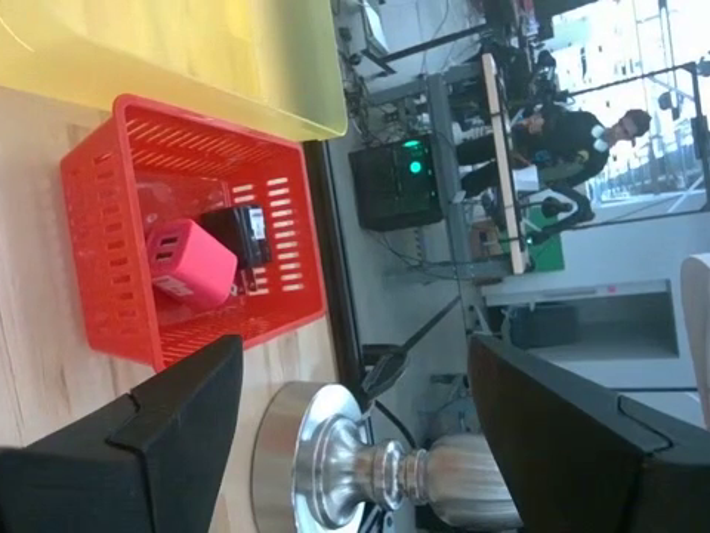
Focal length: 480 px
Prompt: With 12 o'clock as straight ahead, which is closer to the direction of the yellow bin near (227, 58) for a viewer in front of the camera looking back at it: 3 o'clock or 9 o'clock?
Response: 3 o'clock

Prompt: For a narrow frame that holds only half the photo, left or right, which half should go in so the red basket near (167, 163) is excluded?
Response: right

